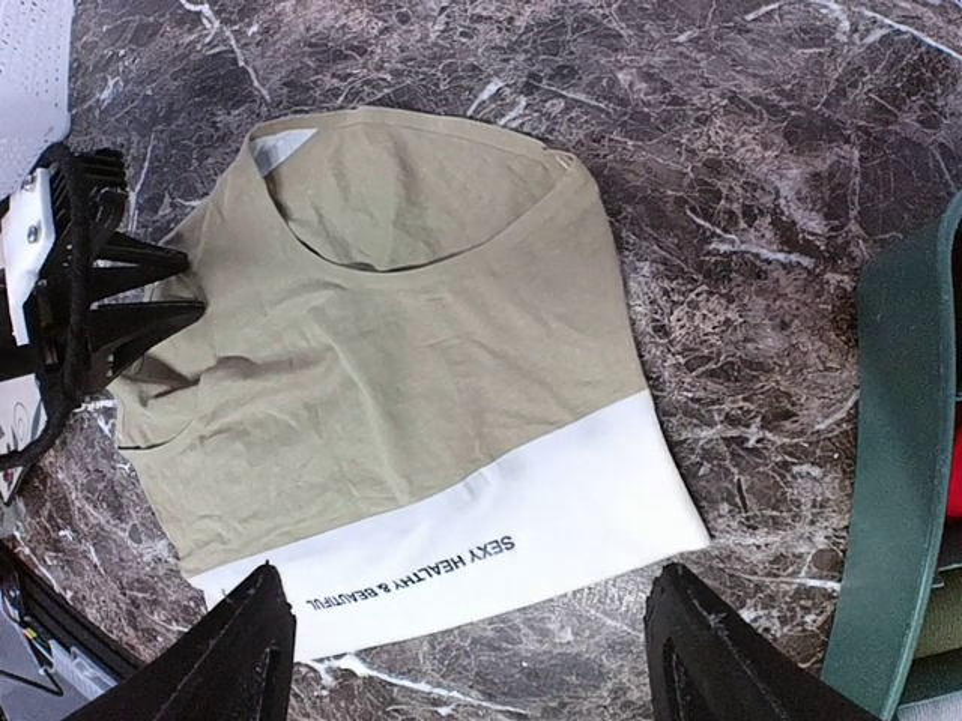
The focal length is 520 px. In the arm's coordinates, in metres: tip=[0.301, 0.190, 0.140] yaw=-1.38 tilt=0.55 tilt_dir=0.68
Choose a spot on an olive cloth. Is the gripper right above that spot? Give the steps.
Olive cloth: pixel (402, 413)
Where the gripper would land: (553, 489)
Gap right in the picture ≈ -0.070 m
Gap up in the picture ≈ 0.033 m
Picture right, in the arm's axes = (cos(yaw), sin(yaw)) = (cos(-1.38), sin(-1.38)) = (0.190, -0.982)
Picture up, in the arm's axes = (-sin(yaw), cos(yaw)) = (0.982, 0.190)
Move = gap right * picture right + gap up * picture up = -0.070 * (0.190, -0.982) + 0.033 * (0.982, 0.190) = (0.019, 0.075) m
Goal = tip + move = (0.301, 0.190) + (0.019, 0.075) = (0.320, 0.265) m
Distance to move = sqrt(0.019^2 + 0.075^2) = 0.077 m
Lined up (within 0.02 m)? 0.077 >= 0.02, so no
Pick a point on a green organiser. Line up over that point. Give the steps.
Green organiser: pixel (907, 304)
Where the gripper would land: (553, 489)
Gap right in the picture ≈ 0.127 m
Gap up in the picture ≈ 0.069 m
Picture right, in the arm's axes = (cos(yaw), sin(yaw)) = (cos(-1.38), sin(-1.38)) = (0.190, -0.982)
Picture up, in the arm's axes = (-sin(yaw), cos(yaw)) = (0.982, 0.190)
Move = gap right * picture right + gap up * picture up = 0.127 * (0.190, -0.982) + 0.069 * (0.982, 0.190) = (0.092, -0.112) m
Goal = tip + move = (0.301, 0.190) + (0.092, -0.112) = (0.393, 0.078) m
Distance to move = sqrt(0.092^2 + (-0.112)^2) = 0.145 m
Lined up before the move (within 0.02 m)? 0.145 >= 0.02, so no
